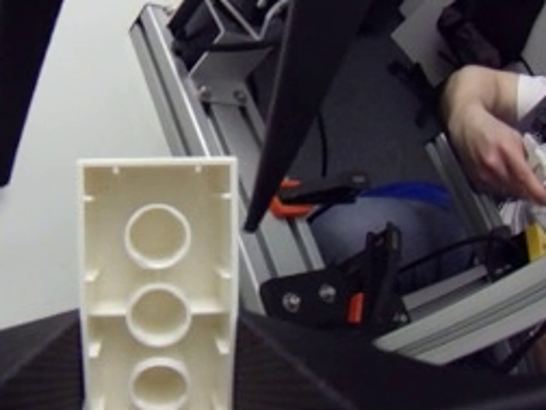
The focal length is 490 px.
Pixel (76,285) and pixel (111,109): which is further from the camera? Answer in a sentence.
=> In this photo, of pixel (76,285) and pixel (111,109), the more distant one is pixel (111,109).
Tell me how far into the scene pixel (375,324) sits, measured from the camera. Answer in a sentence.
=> In this image, the depth of pixel (375,324) is roughly 35.4 cm.
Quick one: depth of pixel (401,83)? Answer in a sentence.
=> The depth at pixel (401,83) is 271.0 cm.
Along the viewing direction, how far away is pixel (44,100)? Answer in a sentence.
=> The distance between the lens and pixel (44,100) is 33.6 cm.
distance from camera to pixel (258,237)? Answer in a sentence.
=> In camera coordinates, pixel (258,237) has a depth of 35.6 cm.
